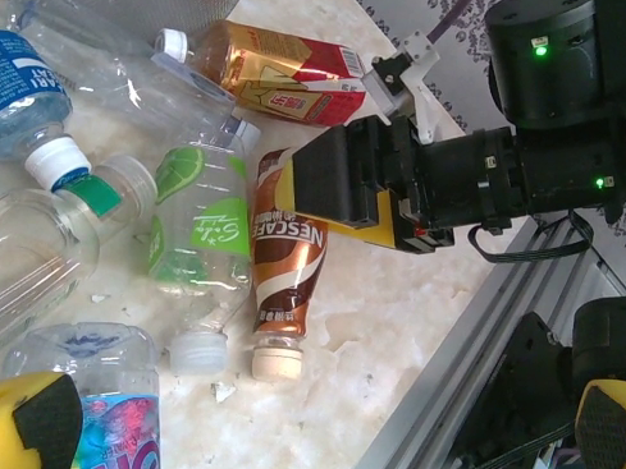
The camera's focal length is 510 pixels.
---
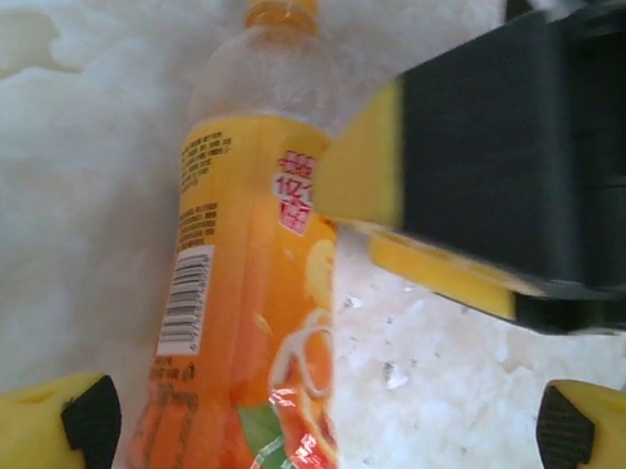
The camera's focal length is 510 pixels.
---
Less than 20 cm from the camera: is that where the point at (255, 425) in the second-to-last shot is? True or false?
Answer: False.
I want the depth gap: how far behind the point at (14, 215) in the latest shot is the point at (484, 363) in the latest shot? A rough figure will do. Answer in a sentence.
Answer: Relative to the point at (14, 215) in the latest shot, the point at (484, 363) in the latest shot is further back by 12 cm.
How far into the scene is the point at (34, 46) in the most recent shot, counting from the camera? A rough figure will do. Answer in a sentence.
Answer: The point at (34, 46) in the most recent shot is at a depth of 18 cm.
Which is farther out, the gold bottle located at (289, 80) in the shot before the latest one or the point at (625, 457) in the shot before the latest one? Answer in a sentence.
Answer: Of the gold bottle located at (289, 80) in the shot before the latest one and the point at (625, 457) in the shot before the latest one, the one farther from the camera is the gold bottle located at (289, 80) in the shot before the latest one.
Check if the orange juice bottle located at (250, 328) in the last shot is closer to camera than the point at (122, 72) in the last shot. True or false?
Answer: True.
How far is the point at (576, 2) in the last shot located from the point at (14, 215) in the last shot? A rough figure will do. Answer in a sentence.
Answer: The distance separating the point at (576, 2) in the last shot and the point at (14, 215) in the last shot is roughly 19 cm.
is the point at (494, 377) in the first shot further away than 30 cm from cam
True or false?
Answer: True.
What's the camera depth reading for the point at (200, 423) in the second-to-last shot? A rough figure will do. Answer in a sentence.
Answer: The point at (200, 423) in the second-to-last shot sits 31 cm from the camera.
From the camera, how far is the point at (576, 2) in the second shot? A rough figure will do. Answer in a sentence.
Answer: The distance from the camera to the point at (576, 2) in the second shot is 15 cm.
